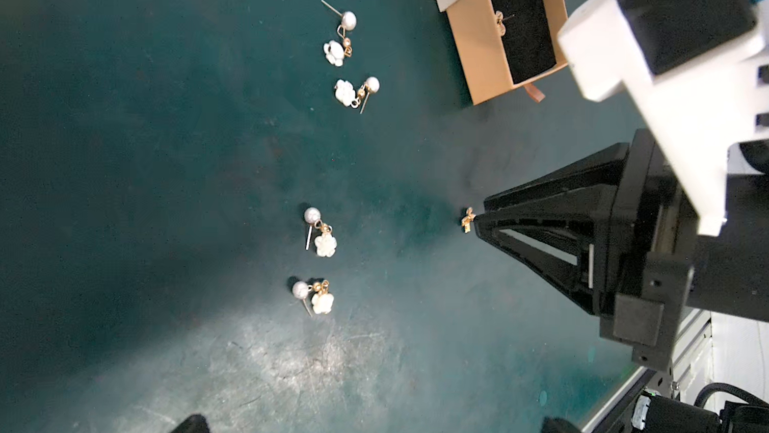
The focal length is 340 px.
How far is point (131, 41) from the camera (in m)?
0.128
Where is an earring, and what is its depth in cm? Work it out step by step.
Location: (325, 244)
Opposite edges: (319, 211), (322, 256)
Apparent size = sqrt((322 - 319)^2 + (256 - 211)^2) = 45 px
True size: about 2.1 cm
Distance = focal length * true size / apparent size = 340 * 2.1 / 45 = 15.9 cm
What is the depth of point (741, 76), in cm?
9.9
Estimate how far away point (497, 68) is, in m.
0.208
